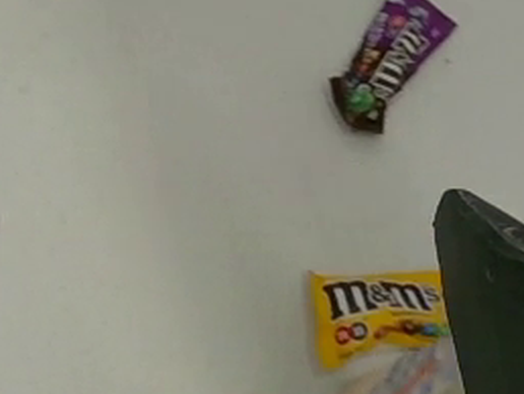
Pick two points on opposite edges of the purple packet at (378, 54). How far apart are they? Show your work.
Actual size ≈ 4.6 cm
Endpoints: (362, 43), (410, 76)
Size in pixels = √((410 − 362)² + (76 − 43)²) = 58 px
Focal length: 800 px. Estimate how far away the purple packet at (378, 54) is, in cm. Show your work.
Distance from the camera = focal length × actual size / size in pixels = 800 × 4.6 / 58 = 63.4 cm
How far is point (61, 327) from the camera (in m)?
0.508
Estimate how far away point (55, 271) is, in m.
0.524
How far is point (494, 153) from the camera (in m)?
0.612
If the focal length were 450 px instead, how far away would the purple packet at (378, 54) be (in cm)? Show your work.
Distance from the camera = focal length × actual size / size in pixels = 450 × 4.6 / 58 = 35.7 cm
